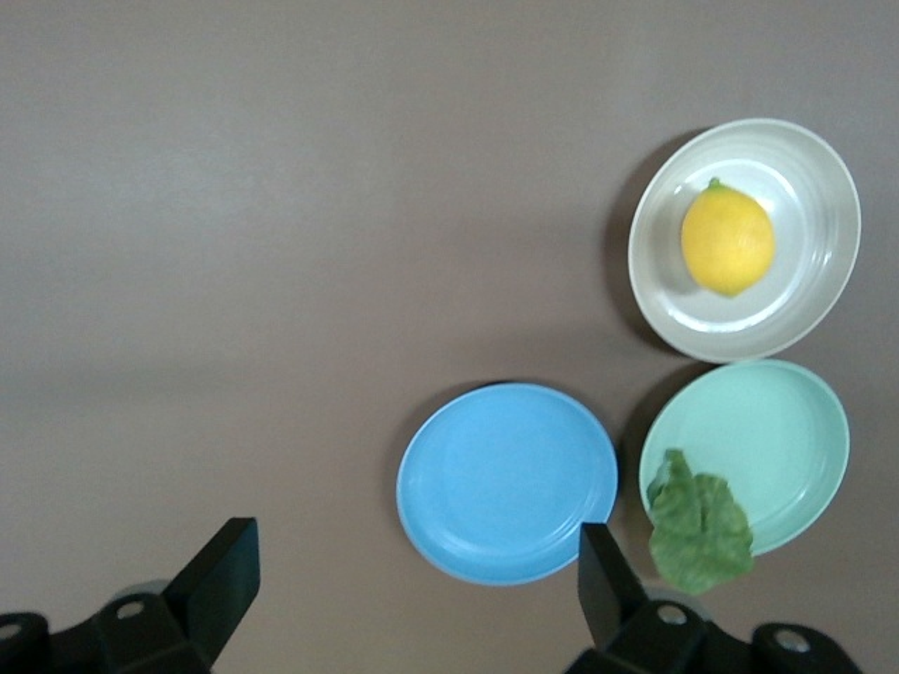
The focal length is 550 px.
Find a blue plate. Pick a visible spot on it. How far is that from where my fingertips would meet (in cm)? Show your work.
Where the fingertips would meet: at (419, 548), depth: about 16.4 cm
Blue plate: at (503, 473), depth: about 49.8 cm
Forward = object depth - fingertip depth = 49.8 - 16.4 = 33.4 cm
Right of the fingertips: about 5.6 cm
Down from the fingertips: about 5.8 cm
Distance = sqrt(forward^2 + right^2 + down^2) = sqrt(33.4^2 + 5.6^2 + 5.8^2) = 34.4 cm
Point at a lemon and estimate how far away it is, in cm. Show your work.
Location: (728, 246)
Edges: (702, 287), (750, 198)
Span in the image = sqrt((750 - 702)^2 + (287 - 198)^2) = 101 px
Real span: about 7.3 cm
Depth = focal length * real span / span in the image = 550 * 7.3 / 101 = 39.8 cm
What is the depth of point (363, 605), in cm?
52.8
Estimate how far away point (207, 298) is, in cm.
44.9
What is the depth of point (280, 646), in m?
0.53
